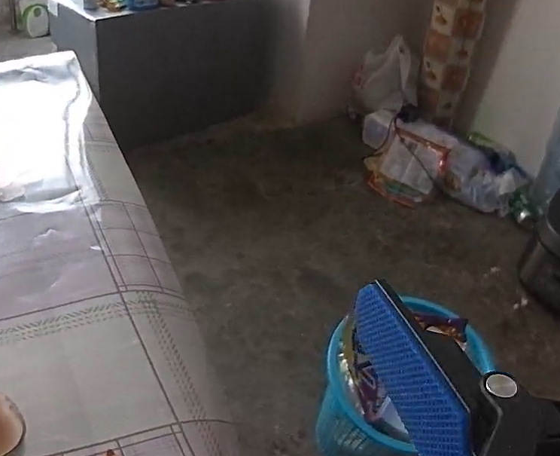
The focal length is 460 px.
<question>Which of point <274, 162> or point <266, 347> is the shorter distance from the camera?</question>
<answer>point <266, 347></answer>
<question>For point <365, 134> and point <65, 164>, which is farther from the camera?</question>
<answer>point <365, 134></answer>
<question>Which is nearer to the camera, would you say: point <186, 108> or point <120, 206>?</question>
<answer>point <120, 206></answer>
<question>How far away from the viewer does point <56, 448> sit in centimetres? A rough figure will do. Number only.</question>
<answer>20</answer>
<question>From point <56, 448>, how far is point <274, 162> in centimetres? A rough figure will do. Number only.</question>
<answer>116</answer>
